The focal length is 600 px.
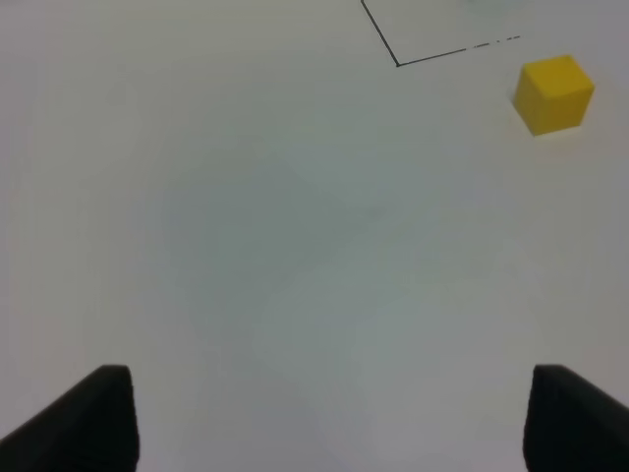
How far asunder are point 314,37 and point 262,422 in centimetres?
30.9

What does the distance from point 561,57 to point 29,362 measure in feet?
1.152

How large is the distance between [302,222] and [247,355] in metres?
0.088

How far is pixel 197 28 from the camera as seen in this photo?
0.488 metres

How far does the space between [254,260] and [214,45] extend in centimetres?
21.8

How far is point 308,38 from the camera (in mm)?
467

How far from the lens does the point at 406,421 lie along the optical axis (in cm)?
26.4

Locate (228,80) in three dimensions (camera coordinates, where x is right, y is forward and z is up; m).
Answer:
(-0.062, 0.439, 0.111)

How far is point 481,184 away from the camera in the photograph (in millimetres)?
353

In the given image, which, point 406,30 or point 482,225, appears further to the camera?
point 406,30

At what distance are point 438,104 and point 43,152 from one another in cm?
26.5

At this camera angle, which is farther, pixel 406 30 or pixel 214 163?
pixel 406 30

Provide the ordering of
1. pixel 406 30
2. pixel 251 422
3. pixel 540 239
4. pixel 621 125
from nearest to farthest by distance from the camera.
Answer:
pixel 251 422, pixel 540 239, pixel 621 125, pixel 406 30

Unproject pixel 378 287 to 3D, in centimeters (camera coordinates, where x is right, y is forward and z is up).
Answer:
(3.4, 31.0, -2.9)

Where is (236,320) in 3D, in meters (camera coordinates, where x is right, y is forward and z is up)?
(-0.039, 0.304, -0.044)

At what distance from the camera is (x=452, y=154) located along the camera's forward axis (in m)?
0.371

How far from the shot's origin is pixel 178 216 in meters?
0.354

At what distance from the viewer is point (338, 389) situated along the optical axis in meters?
0.276

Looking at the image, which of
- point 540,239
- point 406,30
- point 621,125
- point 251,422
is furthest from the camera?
point 406,30

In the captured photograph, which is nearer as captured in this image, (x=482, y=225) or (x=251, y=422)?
(x=251, y=422)

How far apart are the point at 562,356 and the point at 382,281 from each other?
0.091 metres

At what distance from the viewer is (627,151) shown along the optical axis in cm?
36.2

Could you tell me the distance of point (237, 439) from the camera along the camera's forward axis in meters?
0.264
